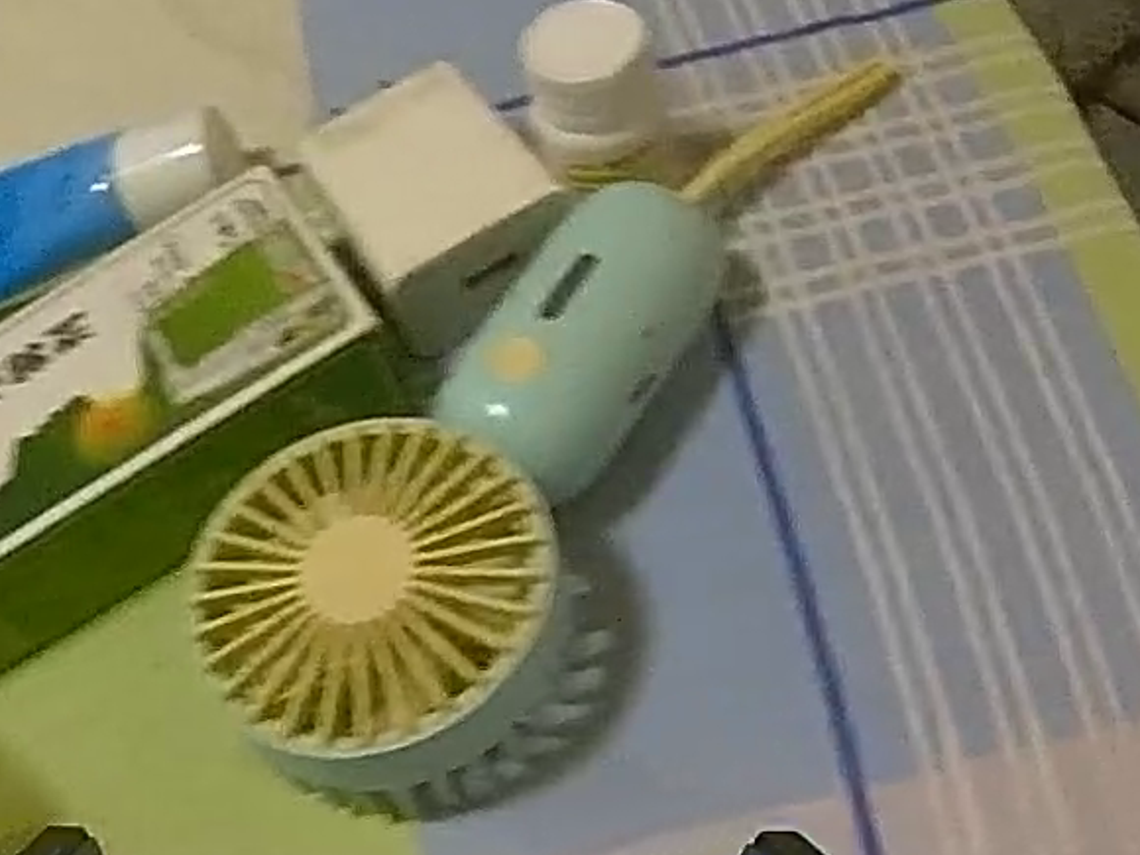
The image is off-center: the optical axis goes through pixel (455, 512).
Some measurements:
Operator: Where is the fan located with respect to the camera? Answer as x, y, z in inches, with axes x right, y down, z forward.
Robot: (-0.3, 0.6, 9.5)
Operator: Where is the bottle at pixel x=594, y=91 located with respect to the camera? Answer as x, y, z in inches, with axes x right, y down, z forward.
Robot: (1.3, -3.1, 10.8)
